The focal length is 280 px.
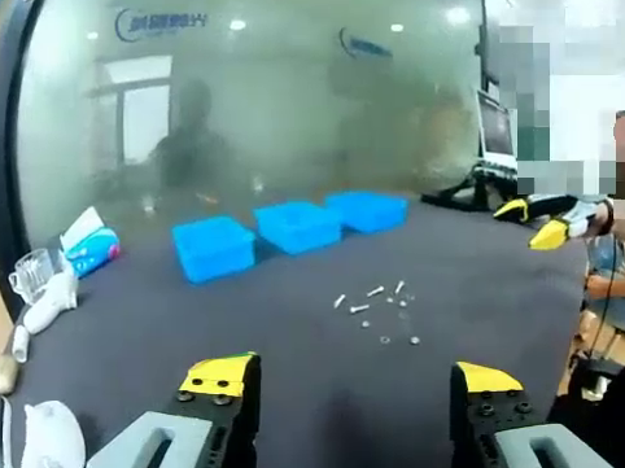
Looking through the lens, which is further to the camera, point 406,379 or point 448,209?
point 448,209

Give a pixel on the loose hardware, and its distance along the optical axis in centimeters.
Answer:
(358, 309), 31.1 centimeters

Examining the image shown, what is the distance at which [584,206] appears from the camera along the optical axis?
8.93 inches

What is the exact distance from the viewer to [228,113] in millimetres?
607

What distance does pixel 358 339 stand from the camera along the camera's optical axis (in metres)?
0.261

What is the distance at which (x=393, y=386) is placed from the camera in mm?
196

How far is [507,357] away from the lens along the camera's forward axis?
0.198 metres

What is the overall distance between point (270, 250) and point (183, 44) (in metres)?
0.533

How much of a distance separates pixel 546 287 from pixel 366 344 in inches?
11.99

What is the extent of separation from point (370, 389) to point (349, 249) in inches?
12.01

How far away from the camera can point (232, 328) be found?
288 millimetres

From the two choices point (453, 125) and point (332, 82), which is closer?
point (332, 82)

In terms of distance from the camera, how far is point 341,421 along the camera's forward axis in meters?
0.170

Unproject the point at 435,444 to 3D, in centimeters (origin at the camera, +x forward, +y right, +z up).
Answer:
(13.6, 7.9, -14.8)

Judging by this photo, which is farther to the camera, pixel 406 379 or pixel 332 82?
pixel 332 82

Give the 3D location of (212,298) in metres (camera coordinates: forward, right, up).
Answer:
(0.350, -0.139, -0.085)

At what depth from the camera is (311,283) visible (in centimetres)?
37.8

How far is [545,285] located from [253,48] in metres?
0.802
